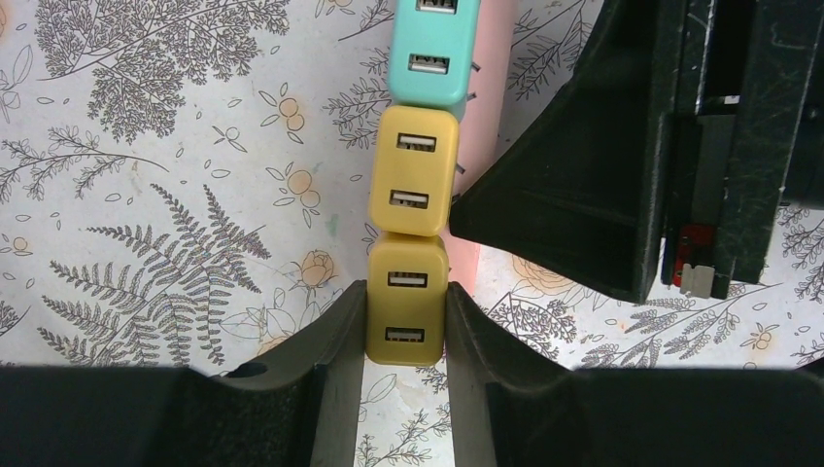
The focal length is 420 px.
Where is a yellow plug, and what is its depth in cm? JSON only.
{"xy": [416, 148], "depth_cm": 13.2}
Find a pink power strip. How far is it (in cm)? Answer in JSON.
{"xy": [496, 19], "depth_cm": 16.0}
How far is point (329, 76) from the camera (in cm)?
20.2
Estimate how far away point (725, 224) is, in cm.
9.5
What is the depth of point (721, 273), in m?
0.099
